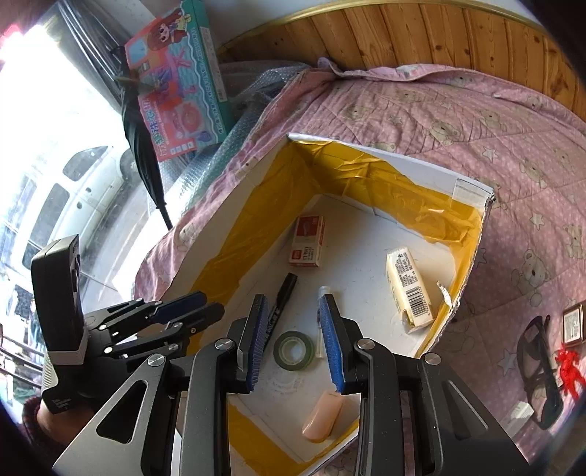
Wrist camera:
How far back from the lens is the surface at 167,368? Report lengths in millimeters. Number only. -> 63
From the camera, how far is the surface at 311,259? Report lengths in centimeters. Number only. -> 27.6
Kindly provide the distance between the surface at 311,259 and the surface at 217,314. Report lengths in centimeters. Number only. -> 13.5
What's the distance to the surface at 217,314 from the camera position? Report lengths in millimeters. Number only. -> 185
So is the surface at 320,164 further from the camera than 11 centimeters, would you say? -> Yes.
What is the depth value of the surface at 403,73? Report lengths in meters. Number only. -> 0.354
